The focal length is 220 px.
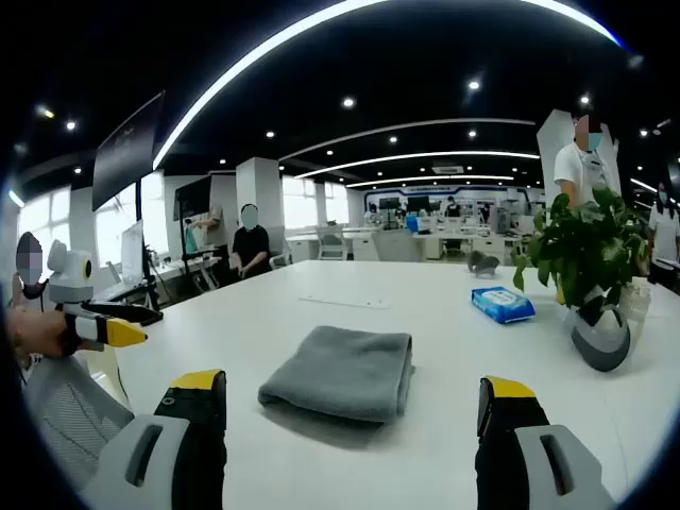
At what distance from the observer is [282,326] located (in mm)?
504

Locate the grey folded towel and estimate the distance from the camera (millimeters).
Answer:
[342, 372], 284 millimeters

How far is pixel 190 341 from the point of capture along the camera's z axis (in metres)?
0.415

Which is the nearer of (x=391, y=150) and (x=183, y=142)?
(x=183, y=142)

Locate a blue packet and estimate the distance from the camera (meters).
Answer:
[502, 304], 0.423 meters

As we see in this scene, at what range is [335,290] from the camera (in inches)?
29.75

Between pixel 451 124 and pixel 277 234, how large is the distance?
3596 millimetres

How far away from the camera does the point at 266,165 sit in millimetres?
3937

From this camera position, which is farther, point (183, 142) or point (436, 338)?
point (183, 142)

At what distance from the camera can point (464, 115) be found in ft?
8.929

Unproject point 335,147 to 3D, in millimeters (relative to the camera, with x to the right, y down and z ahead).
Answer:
(-305, -2732, 4338)

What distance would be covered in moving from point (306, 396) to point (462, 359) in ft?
0.831

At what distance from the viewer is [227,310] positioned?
2.012ft

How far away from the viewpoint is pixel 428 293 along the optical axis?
25.67 inches

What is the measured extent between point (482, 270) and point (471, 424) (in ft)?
2.326

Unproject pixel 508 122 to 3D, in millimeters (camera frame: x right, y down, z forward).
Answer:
(2830, -2668, 2552)

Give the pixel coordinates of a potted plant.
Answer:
(582, 260)

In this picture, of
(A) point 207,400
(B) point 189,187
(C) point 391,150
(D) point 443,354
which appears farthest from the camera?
(C) point 391,150

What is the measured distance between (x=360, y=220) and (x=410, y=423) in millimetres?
5861

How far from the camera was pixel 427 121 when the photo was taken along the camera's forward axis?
10.081 ft
